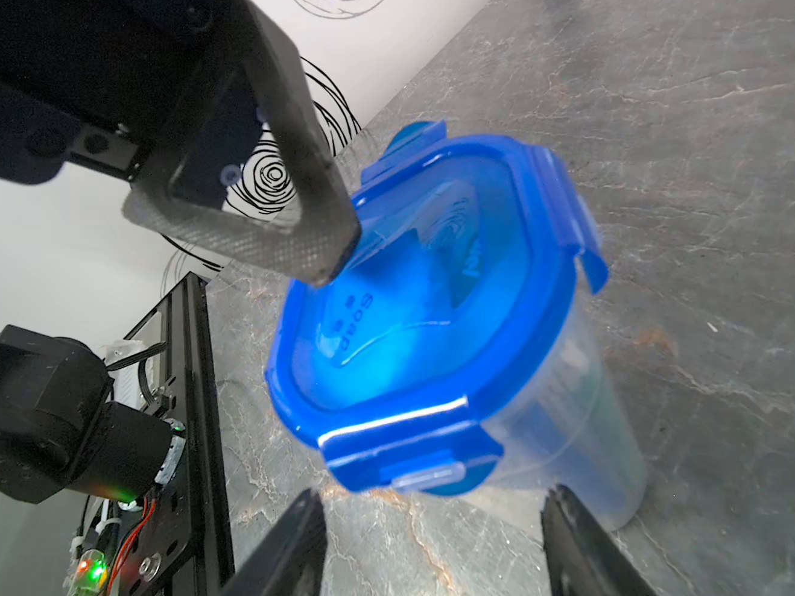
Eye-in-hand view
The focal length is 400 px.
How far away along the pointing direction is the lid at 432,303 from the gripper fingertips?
0.013 metres
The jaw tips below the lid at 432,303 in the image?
yes
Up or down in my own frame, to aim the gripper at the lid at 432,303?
up
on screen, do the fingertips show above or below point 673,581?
above
